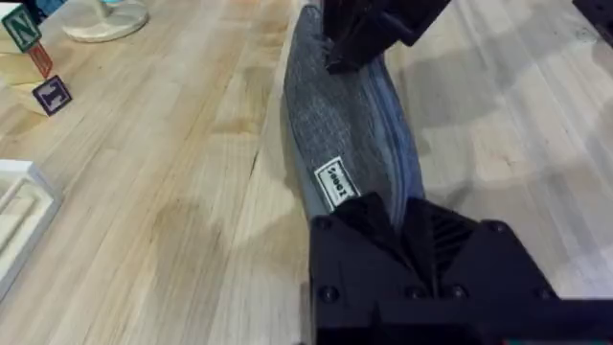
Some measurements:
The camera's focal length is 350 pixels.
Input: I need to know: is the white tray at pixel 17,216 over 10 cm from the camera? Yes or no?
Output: yes
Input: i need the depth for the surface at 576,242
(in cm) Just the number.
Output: 24.1
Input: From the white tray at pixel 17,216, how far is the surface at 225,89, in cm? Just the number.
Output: 20.1
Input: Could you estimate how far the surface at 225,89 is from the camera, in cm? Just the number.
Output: 35.5
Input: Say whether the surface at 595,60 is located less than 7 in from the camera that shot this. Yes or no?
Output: no
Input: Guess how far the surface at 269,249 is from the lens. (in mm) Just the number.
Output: 238
